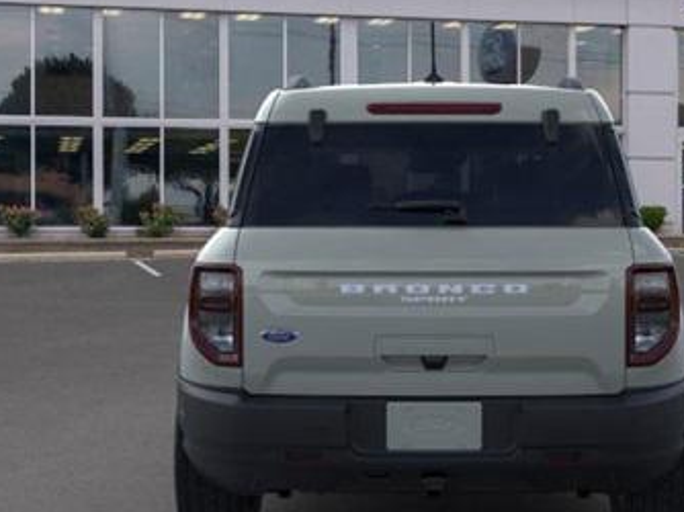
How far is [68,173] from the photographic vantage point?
2219 cm

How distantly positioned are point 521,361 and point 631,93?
822 inches

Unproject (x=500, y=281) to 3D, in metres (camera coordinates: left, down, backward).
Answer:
(-0.58, 0.09, -3.92)

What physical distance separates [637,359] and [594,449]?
0.36m

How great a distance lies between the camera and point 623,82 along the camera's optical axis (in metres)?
23.7

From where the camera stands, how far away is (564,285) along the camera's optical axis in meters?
3.91

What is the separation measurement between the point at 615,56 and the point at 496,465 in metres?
21.4

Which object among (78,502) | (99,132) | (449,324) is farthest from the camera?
(99,132)

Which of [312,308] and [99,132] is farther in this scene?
[99,132]

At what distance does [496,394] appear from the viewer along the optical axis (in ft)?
12.8

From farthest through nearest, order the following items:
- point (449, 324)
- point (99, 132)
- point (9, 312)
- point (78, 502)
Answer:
point (99, 132), point (9, 312), point (78, 502), point (449, 324)

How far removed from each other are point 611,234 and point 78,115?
63.6ft

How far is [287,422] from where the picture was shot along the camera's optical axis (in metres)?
3.95

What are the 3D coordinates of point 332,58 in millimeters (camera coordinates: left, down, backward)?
(197, -4208, -22919)

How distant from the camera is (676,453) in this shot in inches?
157

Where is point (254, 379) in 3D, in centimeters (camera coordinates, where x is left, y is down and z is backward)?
(31, 45, -402)

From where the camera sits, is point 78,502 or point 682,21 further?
point 682,21

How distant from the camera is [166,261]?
66.0ft

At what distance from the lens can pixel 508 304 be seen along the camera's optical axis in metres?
3.91

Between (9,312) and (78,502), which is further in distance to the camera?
(9,312)

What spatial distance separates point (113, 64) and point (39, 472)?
56.4 feet

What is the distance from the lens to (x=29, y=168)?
22.1 m

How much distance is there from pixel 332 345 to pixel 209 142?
18971mm
